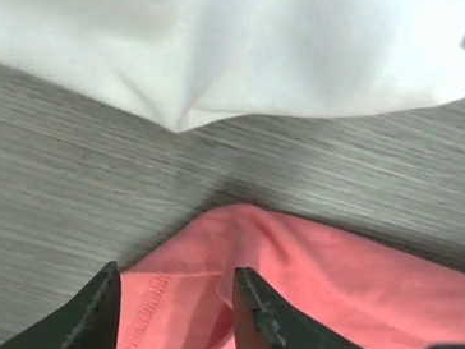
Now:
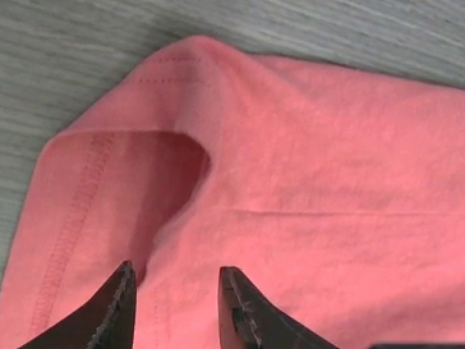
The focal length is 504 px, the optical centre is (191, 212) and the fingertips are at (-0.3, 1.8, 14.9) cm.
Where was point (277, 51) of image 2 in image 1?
[320, 209]
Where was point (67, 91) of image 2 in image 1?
[136, 233]
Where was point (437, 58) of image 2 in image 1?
out of view
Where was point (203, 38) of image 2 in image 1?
[246, 205]
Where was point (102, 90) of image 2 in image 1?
[166, 234]
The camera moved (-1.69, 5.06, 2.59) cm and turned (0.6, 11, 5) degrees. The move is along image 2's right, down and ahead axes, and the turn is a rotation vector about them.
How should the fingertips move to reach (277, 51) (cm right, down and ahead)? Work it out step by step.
In image 1: (320, 209)
Lens distortion: small
With the camera's turn undone = (320, 209) rotated by (-0.6, -11, -5) degrees = (220, 208)
Parallax in y = 208 - 51 = 157 px
Pixels from centre = 208 - 212 = -4 px
Depth = (focal length * move down - pixels from centre * move ahead) / parallax = (504 * 5.06 - (-4) * 2.59) / 157 = (2550.24 - (-10.36)) / 157 = 2560.6 / 157 = 16.3 cm
Right of the camera = (x - centre x) * depth / focal length = (277 - 191) * 16.3 / 504 = 2.8 cm
Down from the camera = (y - centre y) * depth / focal length = (51 - 212) * 16.3 / 504 = -5.2 cm
Offset = (right, down, depth) - fingertips = (2.8, -5.2, 16.3) - (-0.3, 1.8, 14.9) = (3.1, -7.0, 1.4) cm
If I closed now, would that point be between the fingertips? no
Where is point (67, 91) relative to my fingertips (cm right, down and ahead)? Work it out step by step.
In image 1: (136, 233)
Lens distortion: small
With the camera's turn undone = (136, 233) rotated by (-0.6, -11, -5) degrees = (37, 249)
Parallax in y = 249 - 91 = 158 px
Pixels from centre = 249 - 212 = 37 px
Depth = (focal length * move down - pixels from centre * move ahead) / parallax = (504 * 5.06 - 37 * 2.59) / 158 = (2550.24 - 95.83) / 158 = 2454.41 / 158 = 15.5 cm
Right of the camera = (x - centre x) * depth / focal length = (67 - 191) * 15.5 / 504 = -3.8 cm
Down from the camera = (y - centre y) * depth / focal length = (91 - 212) * 15.5 / 504 = -3.7 cm
Offset = (right, down, depth) - fingertips = (-3.8, -3.7, 15.5) - (-0.3, 1.8, 14.9) = (-3.5, -5.5, 0.6) cm
If I closed now, would that point be between the fingertips? no
